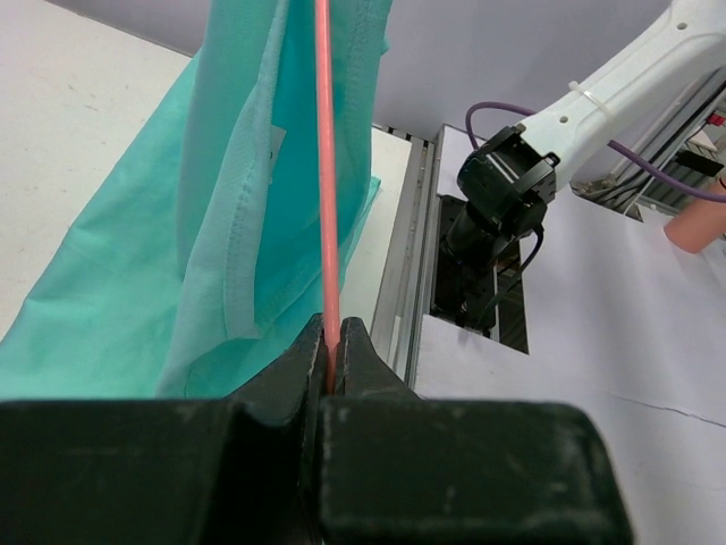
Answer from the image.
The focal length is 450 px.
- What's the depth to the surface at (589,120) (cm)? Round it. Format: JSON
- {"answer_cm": 39}
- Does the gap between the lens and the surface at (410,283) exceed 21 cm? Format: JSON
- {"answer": true}
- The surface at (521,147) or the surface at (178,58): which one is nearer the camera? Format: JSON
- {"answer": "surface at (521,147)"}
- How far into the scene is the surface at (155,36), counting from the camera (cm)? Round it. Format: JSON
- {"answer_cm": 69}
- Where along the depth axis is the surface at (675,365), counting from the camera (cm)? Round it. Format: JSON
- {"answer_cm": 52}
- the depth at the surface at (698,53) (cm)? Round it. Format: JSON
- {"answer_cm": 37}
